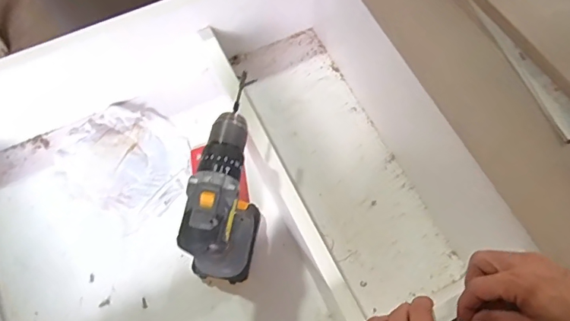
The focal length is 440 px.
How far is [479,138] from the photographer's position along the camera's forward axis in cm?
51.9

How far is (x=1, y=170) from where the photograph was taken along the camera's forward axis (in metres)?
0.68

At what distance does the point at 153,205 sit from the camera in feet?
2.16

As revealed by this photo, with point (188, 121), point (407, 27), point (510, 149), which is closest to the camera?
point (510, 149)

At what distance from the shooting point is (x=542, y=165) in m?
0.51

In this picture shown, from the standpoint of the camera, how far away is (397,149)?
0.70m

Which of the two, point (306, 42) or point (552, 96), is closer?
point (552, 96)

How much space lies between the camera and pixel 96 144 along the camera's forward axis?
683mm

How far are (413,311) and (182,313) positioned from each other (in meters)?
0.32

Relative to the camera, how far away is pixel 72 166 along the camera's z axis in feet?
2.20

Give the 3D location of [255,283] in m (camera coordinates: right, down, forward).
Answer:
(-0.042, 0.175, 0.628)

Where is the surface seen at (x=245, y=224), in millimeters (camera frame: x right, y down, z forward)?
(-53, 86, 601)

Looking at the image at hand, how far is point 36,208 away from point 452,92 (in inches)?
23.85

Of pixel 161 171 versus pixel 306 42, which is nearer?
pixel 161 171

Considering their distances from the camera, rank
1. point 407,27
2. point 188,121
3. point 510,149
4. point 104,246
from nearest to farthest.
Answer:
point 510,149
point 407,27
point 104,246
point 188,121

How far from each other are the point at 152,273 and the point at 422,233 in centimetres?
40.0

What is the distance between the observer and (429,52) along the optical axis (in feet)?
1.85

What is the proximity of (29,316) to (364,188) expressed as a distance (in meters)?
0.51

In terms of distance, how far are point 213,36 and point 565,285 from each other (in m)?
0.53

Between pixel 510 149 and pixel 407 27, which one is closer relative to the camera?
pixel 510 149

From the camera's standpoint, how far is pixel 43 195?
662 mm

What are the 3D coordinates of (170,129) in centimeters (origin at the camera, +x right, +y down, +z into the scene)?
(-18.3, -4.9, 70.6)

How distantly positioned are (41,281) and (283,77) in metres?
0.48
